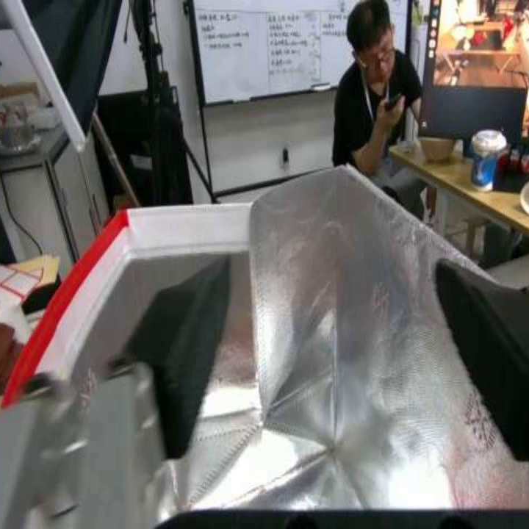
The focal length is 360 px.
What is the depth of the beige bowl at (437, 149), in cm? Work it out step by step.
Actual size ≈ 10.7 cm
Edge pixels: (422, 149), (452, 149)
Size in pixels = 452 − 422 = 30 px
Distance = focal length × actual size / size in pixels = 360 × 10.7 / 30 = 128.4 cm
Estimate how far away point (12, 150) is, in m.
1.371
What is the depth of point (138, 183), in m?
2.328
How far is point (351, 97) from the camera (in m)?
1.810
